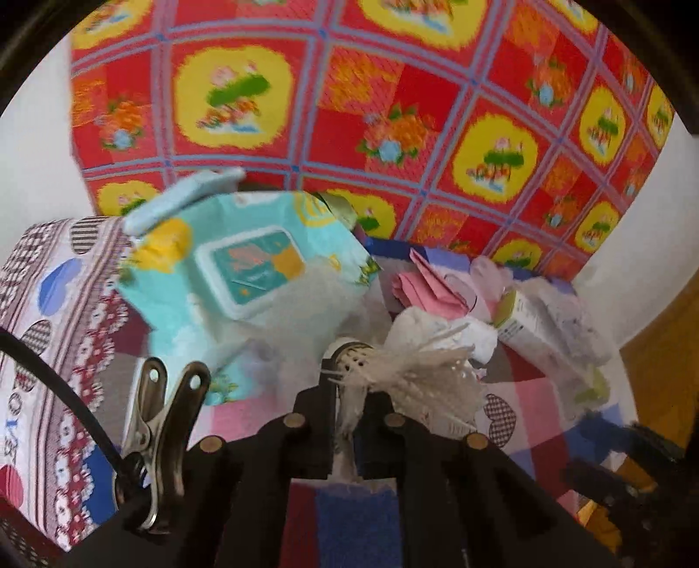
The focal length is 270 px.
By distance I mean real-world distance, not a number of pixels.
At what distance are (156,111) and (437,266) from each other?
372 mm

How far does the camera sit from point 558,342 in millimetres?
230

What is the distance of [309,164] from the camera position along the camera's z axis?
25.2 cm

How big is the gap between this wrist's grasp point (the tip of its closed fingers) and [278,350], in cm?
5.5

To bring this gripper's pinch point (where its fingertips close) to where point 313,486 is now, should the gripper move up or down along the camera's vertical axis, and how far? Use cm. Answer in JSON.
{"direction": "down", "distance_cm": 9.7}

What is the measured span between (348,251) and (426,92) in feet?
0.580

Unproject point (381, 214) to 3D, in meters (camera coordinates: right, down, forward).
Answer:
(0.052, -0.101, 0.309)

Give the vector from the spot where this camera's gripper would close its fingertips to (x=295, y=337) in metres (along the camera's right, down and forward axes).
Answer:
(-0.028, -0.009, 0.047)

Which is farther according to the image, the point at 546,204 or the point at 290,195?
the point at 546,204

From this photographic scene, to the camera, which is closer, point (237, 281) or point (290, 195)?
point (237, 281)

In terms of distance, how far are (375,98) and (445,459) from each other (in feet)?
0.874

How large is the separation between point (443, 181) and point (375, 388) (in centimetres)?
26.4

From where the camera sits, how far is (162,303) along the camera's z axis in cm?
14.9

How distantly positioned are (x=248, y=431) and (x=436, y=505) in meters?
0.159

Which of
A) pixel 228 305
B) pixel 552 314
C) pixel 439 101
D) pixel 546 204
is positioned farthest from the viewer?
pixel 546 204

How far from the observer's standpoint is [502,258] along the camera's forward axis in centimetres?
37.4

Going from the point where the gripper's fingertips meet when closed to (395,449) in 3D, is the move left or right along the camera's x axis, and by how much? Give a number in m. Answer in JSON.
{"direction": "right", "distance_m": 0.017}

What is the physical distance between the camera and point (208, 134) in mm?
209

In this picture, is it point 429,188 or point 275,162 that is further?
point 429,188

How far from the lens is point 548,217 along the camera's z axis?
0.985ft

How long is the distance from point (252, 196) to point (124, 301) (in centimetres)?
16.3

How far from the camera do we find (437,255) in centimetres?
33.5

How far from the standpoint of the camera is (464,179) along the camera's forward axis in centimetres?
26.7

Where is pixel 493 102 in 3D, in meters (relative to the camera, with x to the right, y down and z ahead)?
(0.160, -0.201, 0.184)

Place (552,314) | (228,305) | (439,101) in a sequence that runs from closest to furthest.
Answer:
(228,305)
(439,101)
(552,314)

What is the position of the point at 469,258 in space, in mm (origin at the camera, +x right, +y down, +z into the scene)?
(191, -58, 352)

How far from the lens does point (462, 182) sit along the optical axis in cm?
27.1
